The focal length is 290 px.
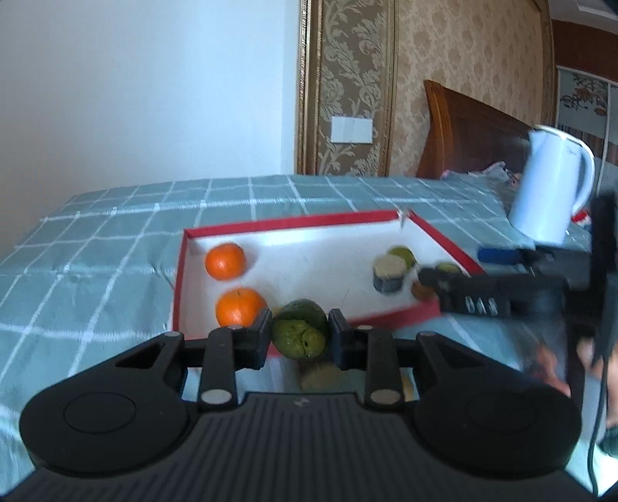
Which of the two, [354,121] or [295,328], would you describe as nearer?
[295,328]

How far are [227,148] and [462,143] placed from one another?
40.39 inches

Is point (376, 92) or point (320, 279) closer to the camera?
point (320, 279)

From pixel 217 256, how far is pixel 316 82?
713mm

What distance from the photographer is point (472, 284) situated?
0.524 feet

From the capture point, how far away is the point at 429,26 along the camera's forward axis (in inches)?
35.89

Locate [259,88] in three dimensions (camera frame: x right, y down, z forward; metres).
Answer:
(-0.131, -0.486, 0.800)

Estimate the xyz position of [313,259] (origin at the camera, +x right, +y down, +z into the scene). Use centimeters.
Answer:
(1.4, 1.8, 34.1)

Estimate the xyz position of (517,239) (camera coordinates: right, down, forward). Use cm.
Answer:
(40.9, -0.8, 43.5)

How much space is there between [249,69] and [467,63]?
3.803 feet

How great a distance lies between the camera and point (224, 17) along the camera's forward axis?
64.4 cm

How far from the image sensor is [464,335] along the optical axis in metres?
0.23

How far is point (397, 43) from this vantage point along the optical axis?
838mm

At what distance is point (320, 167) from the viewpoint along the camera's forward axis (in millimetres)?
918

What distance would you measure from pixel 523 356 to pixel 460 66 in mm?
1468

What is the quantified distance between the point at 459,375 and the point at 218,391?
0.206 feet

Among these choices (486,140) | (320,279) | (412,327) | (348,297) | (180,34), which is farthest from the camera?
(486,140)

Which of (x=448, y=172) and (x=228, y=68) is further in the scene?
(x=448, y=172)

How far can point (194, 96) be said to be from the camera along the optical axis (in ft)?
2.37

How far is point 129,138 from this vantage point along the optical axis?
68.6 centimetres

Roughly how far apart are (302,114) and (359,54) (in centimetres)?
31.4

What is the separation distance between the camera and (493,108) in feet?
4.17

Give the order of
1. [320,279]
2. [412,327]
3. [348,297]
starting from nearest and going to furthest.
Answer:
[412,327], [348,297], [320,279]
